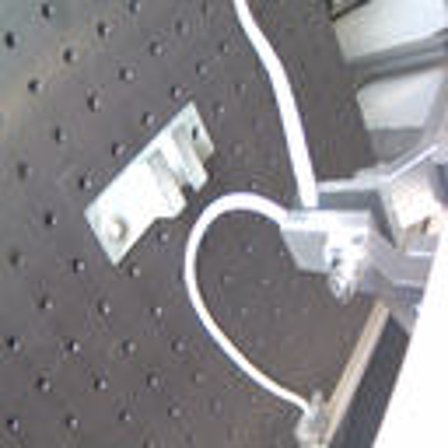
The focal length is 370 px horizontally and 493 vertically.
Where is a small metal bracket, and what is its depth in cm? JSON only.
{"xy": [148, 187], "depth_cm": 20.9}
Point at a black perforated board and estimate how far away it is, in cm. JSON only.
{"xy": [92, 355], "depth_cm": 20.6}
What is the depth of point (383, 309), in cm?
39.7
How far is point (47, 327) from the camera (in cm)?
19.0
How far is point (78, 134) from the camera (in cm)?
19.8
